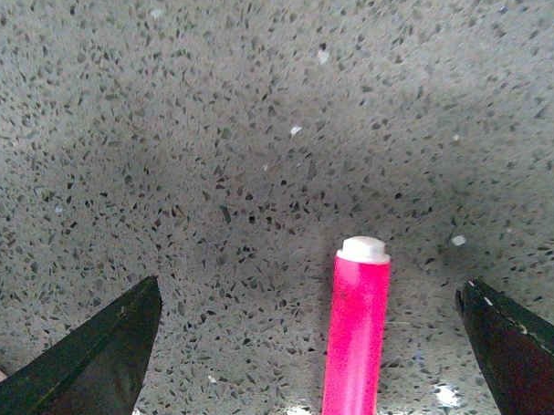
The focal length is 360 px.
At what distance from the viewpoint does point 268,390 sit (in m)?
0.12

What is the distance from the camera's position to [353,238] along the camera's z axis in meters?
0.10

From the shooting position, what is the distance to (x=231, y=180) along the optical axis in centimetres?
11.3

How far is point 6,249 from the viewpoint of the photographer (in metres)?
0.12

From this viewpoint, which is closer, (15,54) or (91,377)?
(91,377)

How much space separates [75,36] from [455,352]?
6.06 inches

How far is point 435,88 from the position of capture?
0.10 metres

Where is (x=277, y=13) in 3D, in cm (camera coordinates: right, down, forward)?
(0.0, -5.8, 10.9)

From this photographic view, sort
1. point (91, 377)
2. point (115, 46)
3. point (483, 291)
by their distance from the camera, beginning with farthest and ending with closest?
point (115, 46), point (483, 291), point (91, 377)

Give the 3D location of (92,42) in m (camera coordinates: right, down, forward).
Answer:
(-0.059, -0.053, 0.114)

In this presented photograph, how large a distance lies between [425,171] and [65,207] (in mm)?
114

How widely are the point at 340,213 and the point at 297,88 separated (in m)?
0.04

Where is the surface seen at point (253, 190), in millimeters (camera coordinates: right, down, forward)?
(-7, -5, 112)

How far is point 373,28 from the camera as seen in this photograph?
0.11 meters

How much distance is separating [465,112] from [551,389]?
2.83 inches

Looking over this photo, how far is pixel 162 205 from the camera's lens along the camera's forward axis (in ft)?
0.38

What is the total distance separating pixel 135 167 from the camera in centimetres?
11.5

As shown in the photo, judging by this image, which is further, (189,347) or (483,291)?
(189,347)

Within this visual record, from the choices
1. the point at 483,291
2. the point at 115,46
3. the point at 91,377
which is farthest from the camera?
the point at 115,46

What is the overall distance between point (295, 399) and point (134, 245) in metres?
0.07

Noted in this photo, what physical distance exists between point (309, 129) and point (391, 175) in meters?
0.03

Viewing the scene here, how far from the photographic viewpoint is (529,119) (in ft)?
0.34
